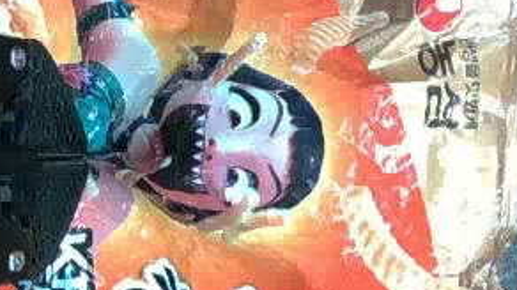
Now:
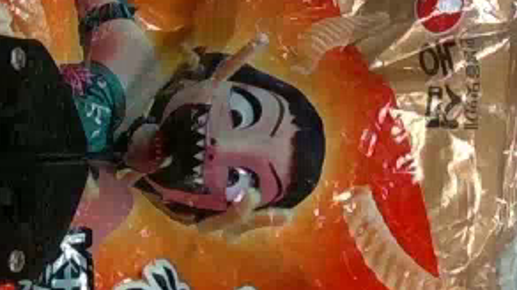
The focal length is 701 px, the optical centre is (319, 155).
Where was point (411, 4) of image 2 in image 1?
moved
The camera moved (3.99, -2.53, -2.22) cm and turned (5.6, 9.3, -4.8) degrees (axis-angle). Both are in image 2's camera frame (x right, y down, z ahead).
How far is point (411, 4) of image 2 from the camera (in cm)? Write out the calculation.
In image 1: it moved, so can't triangulate
Depth ≈ 18.1 cm
